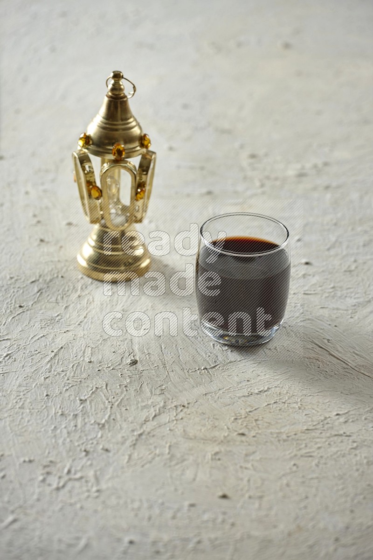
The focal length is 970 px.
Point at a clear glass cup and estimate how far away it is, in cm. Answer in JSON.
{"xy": [243, 277], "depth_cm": 74.1}
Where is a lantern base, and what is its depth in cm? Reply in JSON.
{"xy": [113, 255], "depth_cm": 85.8}
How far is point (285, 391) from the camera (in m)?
0.740
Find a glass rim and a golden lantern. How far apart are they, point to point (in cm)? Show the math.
Glass rim: at (247, 253), depth: about 73.5 cm
Golden lantern: at (114, 186), depth: about 84.7 cm
Offset across the image: about 12.5 cm
Depth offset = 84.7 - 73.5 = 11.2 cm
Distance = sqrt(offset across the image^2 + depth offset^2) = sqrt(12.5^2 + 11.2^2) = 16.8 cm
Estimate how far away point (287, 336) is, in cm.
79.5
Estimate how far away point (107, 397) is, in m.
0.731
